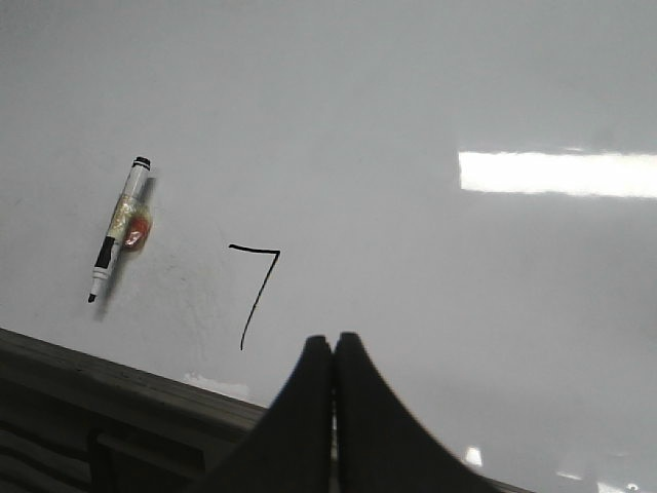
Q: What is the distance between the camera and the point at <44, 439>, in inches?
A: 22.2 in
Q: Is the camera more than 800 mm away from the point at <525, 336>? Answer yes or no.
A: No
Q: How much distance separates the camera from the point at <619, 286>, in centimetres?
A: 31.3 cm
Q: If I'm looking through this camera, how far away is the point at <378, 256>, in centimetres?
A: 37.7 cm
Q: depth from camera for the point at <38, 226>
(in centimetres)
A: 51.7 cm
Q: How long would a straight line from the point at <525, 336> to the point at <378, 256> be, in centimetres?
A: 11.5 cm
